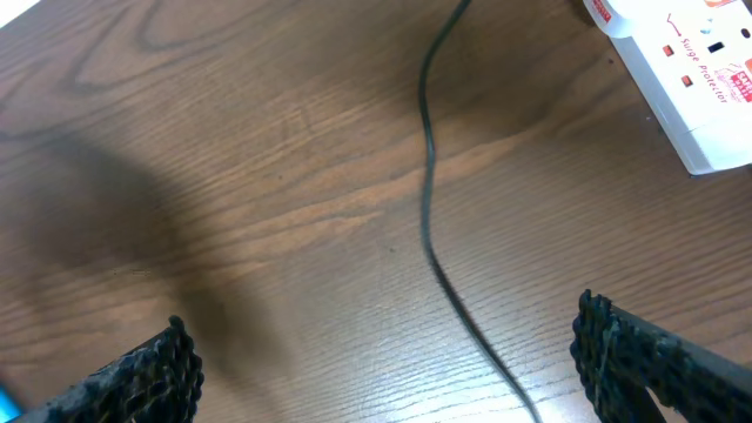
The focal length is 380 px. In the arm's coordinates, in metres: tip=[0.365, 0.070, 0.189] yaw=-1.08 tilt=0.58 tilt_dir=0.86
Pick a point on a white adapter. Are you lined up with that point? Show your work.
White adapter: pixel (679, 39)
Going straight down, the gripper lands at: (434, 285)
Gap right in the picture ≈ 0.156 m
Gap up in the picture ≈ 0.158 m
Picture right, in the arm's axes = (cos(yaw), sin(yaw)) = (cos(-1.08), sin(-1.08)) = (0.471, -0.882)
Picture up, in the arm's axes = (-sin(yaw), cos(yaw)) = (0.882, 0.471)
Move = gap right * picture right + gap up * picture up = 0.156 * (0.471, -0.882) + 0.158 * (0.882, 0.471) = (0.213, -0.063) m
Goal = tip + move = (0.365, 0.070) + (0.213, -0.063) = (0.578, 0.007) m
Distance to move = sqrt(0.213^2 + (-0.063)^2) = 0.222 m
Lined up (within 0.02 m)? 0.222 >= 0.02, so no
